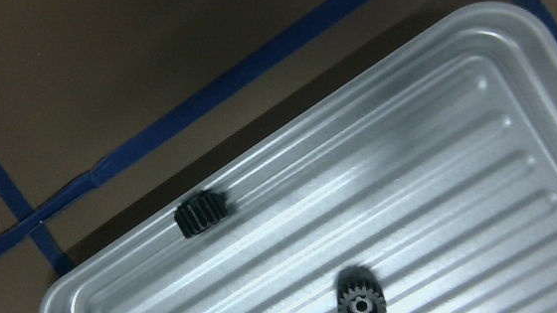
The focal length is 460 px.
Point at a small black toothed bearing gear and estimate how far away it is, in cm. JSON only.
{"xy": [361, 307], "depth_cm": 21.1}
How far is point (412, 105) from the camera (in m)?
0.201
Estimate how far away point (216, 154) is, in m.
0.214
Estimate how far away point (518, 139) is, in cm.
19.9
